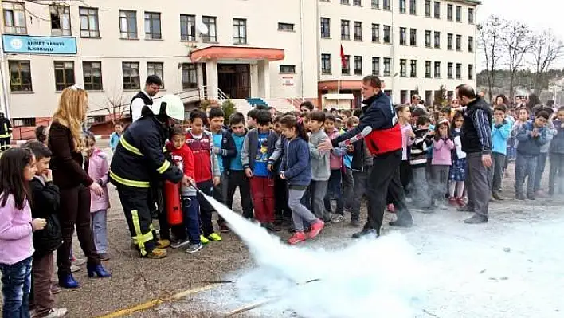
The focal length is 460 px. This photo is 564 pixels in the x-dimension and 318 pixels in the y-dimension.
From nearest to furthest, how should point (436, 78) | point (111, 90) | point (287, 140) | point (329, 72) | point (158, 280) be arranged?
point (158, 280)
point (287, 140)
point (111, 90)
point (329, 72)
point (436, 78)

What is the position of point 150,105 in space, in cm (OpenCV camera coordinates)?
(-157, -64, 548)

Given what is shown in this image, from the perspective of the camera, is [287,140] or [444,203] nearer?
[287,140]

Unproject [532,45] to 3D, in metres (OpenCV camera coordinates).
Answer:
(31.90, -14.40, 58.41)

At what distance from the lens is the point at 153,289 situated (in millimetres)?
4590

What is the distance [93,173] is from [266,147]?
236cm

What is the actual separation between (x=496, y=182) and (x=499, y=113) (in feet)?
4.35

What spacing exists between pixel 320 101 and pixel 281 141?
36.0 meters

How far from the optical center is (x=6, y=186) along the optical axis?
3.47 m

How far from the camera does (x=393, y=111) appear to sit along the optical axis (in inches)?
236

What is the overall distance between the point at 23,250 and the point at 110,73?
102 feet

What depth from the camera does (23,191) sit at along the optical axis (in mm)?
3514

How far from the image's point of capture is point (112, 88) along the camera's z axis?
32.6 metres

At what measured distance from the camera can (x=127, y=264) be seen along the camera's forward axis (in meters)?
5.40

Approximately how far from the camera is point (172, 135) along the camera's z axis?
574 centimetres

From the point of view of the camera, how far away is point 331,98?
129 feet

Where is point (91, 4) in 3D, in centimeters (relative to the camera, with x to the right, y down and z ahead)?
(-1283, -1039, 3084)

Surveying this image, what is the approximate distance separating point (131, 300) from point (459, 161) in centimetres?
621

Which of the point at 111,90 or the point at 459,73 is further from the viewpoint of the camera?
the point at 459,73

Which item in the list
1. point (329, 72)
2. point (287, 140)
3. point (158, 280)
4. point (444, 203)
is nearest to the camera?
point (158, 280)

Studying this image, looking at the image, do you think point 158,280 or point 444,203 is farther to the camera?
point 444,203

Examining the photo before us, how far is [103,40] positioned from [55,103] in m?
5.49

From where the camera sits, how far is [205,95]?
3478 centimetres
